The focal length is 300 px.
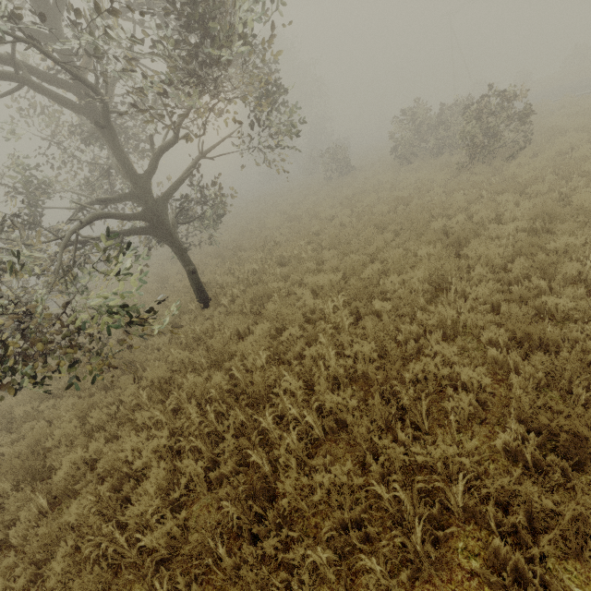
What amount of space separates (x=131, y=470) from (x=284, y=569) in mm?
3172

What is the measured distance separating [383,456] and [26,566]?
524 centimetres

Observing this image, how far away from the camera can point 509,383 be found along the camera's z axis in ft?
13.2

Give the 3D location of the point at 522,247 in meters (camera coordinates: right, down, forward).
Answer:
(4.72, -0.99, 6.15)

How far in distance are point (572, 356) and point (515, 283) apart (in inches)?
100

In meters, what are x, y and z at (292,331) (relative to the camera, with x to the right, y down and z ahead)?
(-0.07, 0.78, 6.47)

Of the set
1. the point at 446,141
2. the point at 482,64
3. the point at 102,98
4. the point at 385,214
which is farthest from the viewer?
the point at 482,64

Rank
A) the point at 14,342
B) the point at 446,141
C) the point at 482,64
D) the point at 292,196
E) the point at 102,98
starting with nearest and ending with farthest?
the point at 14,342 < the point at 102,98 < the point at 446,141 < the point at 292,196 < the point at 482,64

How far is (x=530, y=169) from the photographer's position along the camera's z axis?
32.1 ft

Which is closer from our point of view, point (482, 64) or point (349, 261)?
point (349, 261)

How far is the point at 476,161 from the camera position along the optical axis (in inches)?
525

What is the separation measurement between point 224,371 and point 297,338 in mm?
1795

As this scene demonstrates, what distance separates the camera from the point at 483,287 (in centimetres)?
540

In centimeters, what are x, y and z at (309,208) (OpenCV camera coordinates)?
(79, -479, 1622)

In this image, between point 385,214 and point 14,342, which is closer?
point 14,342

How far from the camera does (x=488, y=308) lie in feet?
17.4

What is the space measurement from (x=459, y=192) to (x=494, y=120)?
13.4ft

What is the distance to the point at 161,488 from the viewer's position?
4.12 m

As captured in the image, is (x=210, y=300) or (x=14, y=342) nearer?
(x=14, y=342)

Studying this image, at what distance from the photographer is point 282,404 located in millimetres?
4516

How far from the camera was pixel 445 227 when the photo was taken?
29.2 feet

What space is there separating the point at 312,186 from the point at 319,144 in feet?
75.9

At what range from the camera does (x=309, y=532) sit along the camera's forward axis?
3.41 metres
